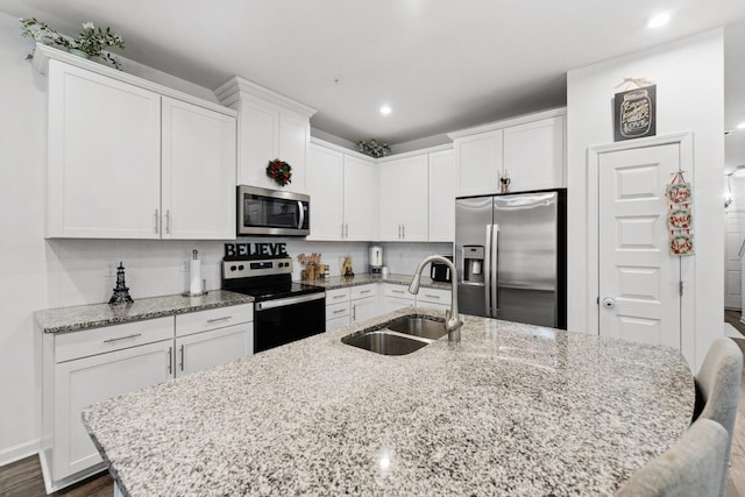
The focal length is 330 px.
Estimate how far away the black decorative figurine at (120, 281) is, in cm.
226.6
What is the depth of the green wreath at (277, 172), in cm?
297.1
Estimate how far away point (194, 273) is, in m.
2.605
